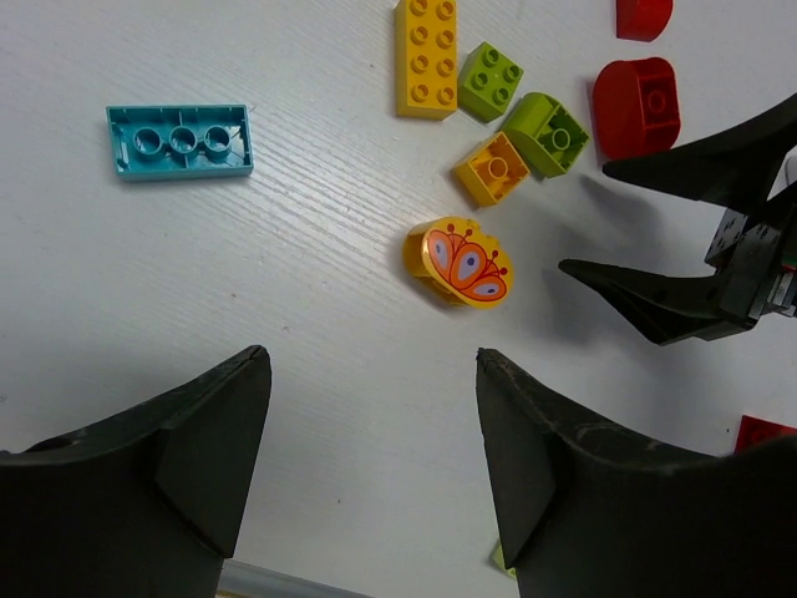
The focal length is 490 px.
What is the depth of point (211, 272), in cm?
26.5
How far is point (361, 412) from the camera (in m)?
0.297
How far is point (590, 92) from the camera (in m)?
0.338
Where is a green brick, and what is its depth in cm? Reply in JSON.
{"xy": [488, 81], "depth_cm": 28.7}
